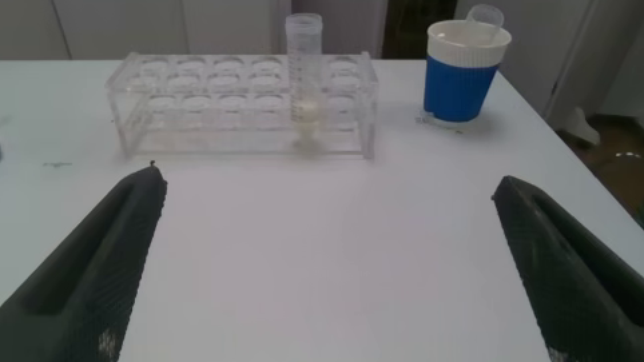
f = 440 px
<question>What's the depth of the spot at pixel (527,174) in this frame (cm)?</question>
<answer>40.6 cm</answer>
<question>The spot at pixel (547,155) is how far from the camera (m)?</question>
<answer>0.432 m</answer>
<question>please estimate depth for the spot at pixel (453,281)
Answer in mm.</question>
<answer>299 mm</answer>
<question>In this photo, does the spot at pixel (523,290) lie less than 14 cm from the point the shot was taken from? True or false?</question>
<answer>False</answer>
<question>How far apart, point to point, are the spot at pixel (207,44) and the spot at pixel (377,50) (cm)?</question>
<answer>50.0 cm</answer>
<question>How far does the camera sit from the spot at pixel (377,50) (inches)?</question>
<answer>50.2 in</answer>
